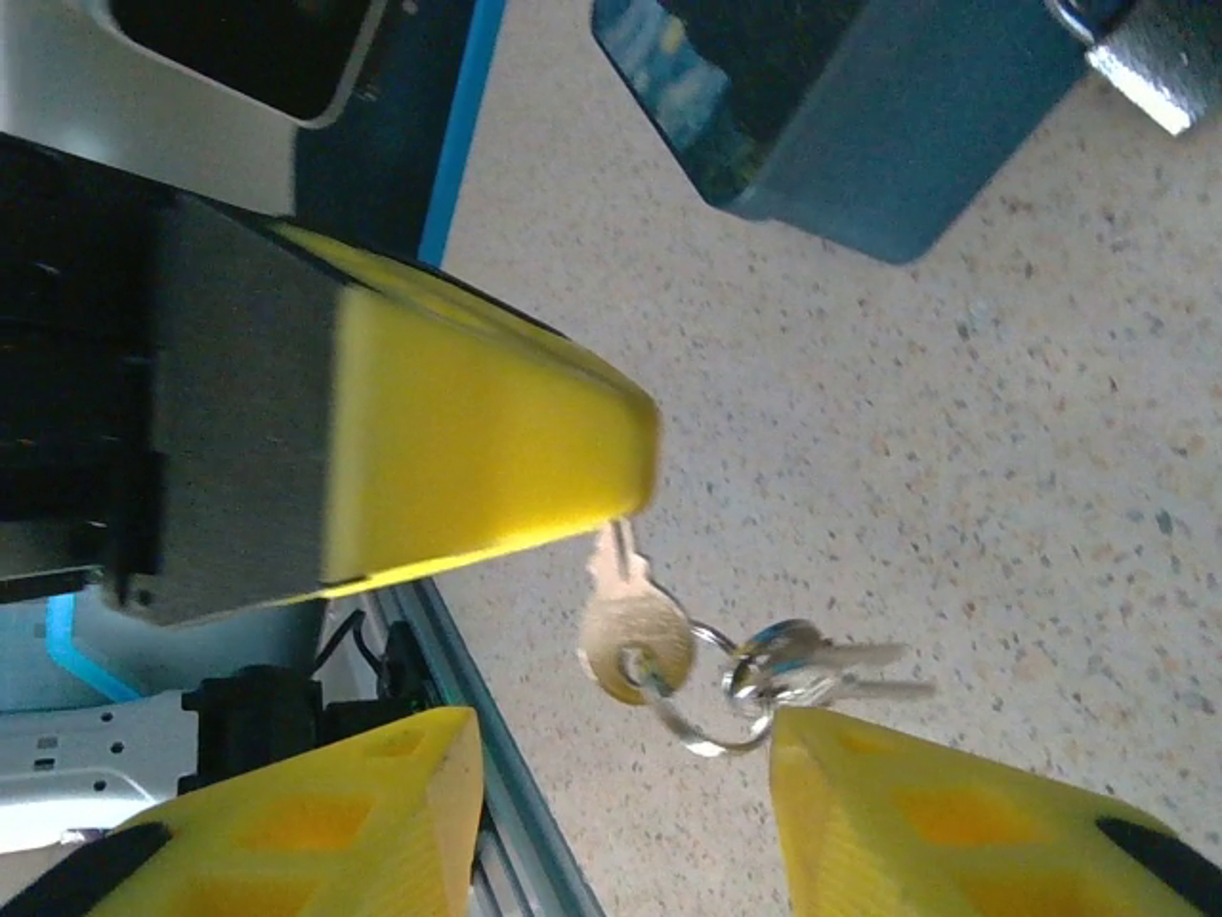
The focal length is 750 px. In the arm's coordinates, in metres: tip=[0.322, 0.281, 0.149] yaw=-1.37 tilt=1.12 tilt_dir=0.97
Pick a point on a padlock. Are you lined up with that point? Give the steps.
Padlock: at (1152, 63)
Going straight down, the gripper lands at: (1121, 696)
Offset right in the picture ~ 0.036 m
Offset up in the picture ~ 0.132 m
Picture right, in the arm's axes = (cos(yaw), sin(yaw)) = (cos(-1.37), sin(-1.37)) = (0.199, -0.980)
Picture up, in the arm's axes = (-sin(yaw), cos(yaw)) = (0.980, 0.199)
Move = offset right * picture right + offset up * picture up = 0.036 * (0.199, -0.980) + 0.132 * (0.980, 0.199) = (0.137, -0.009) m
Goal = tip + move = (0.322, 0.281) + (0.137, -0.009) = (0.459, 0.272) m
Distance to move = sqrt(0.137**2 + (-0.009)**2) = 0.137 m
Lined up (within 0.02 m)? 0.137 >= 0.02, so no
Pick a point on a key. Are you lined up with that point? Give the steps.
Key: at (631, 640)
Going straight down, the gripper lands at: (1121, 696)
Offset right in the picture ~ 0.000 m
Offset up in the picture ~ 0.012 m
Picture right, in the arm's axes = (cos(yaw), sin(yaw)) = (cos(-1.37), sin(-1.37)) = (0.199, -0.980)
Picture up, in the arm's axes = (-sin(yaw), cos(yaw)) = (0.980, 0.199)
Move = offset right * picture right + offset up * picture up = 0.000 * (0.199, -0.980) + 0.012 * (0.980, 0.199) = (0.012, 0.002) m
Goal = tip + move = (0.322, 0.281) + (0.012, 0.002) = (0.334, 0.283) m
Distance to move = sqrt(0.012**2 + 0.002**2) = 0.012 m
Lined up (within 0.02 m)? 0.012 < 0.02, so yes
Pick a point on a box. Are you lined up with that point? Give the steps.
Box: at (841, 115)
Going straight down, the gripper lands at: (1121, 696)
Offset right in the picture ~ -0.011 m
Offset up in the picture ~ 0.131 m
Picture right, in the arm's axes = (cos(yaw), sin(yaw)) = (cos(-1.37), sin(-1.37)) = (0.199, -0.980)
Picture up, in the arm's axes = (-sin(yaw), cos(yaw)) = (0.980, 0.199)
Move = offset right * picture right + offset up * picture up = -0.011 * (0.199, -0.980) + 0.131 * (0.980, 0.199) = (0.126, 0.037) m
Goal = tip + move = (0.322, 0.281) + (0.126, 0.037) = (0.448, 0.318) m
Distance to move = sqrt(0.126**2 + 0.037**2) = 0.131 m
Lined up (within 0.02 m)? 0.131 >= 0.02, so no
